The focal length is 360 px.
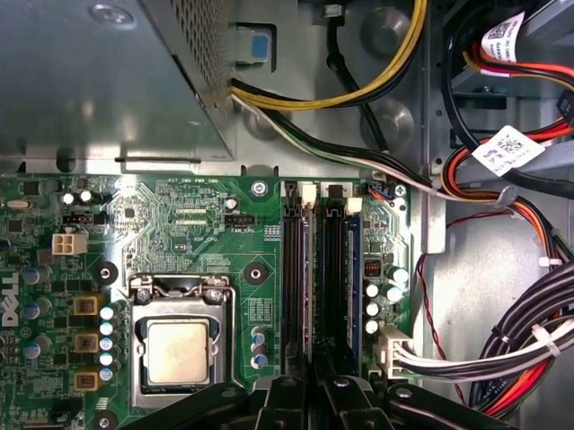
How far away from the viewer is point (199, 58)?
0.294ft

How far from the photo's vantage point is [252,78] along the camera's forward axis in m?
0.193

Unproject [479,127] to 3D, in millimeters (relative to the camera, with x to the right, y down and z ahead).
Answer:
(105, -48, 194)

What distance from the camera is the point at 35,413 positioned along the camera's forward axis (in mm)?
173

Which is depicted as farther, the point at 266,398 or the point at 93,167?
the point at 93,167

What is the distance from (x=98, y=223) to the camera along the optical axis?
0.176 m

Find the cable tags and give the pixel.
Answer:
(510, 147)

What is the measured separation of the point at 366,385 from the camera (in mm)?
106

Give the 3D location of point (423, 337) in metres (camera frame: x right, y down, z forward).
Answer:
(0.075, 0.067, 0.193)

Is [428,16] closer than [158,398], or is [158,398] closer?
[158,398]

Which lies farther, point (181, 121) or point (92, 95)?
point (181, 121)

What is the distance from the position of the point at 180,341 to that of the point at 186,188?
75 mm

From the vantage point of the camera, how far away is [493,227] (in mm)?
205

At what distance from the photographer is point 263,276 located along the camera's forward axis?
0.590 ft

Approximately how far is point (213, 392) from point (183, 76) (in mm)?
82

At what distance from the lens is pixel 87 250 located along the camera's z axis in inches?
6.92

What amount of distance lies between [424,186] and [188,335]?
0.137 metres

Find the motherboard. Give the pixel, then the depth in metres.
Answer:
(207, 232), 0.179 metres

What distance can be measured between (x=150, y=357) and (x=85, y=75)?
14.1 centimetres
